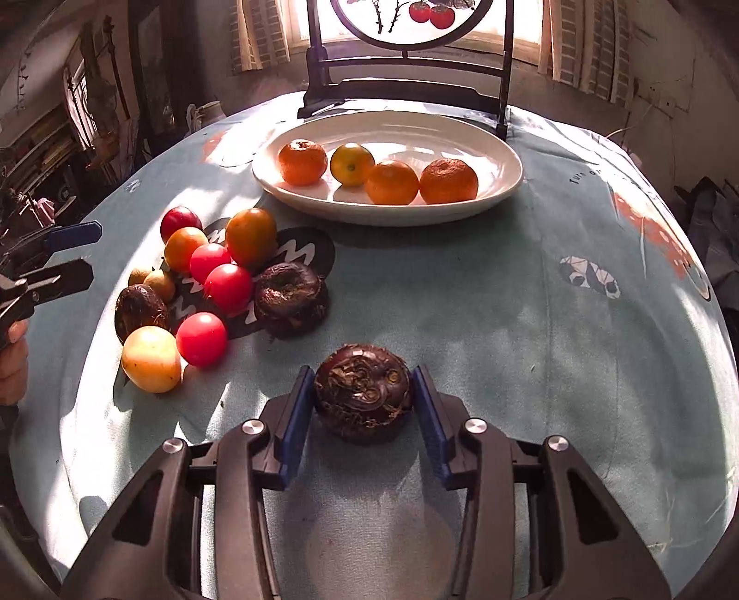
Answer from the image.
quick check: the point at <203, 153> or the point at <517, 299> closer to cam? the point at <517, 299>
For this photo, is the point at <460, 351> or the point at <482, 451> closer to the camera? the point at <482, 451>
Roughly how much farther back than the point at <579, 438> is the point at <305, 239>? 104 millimeters
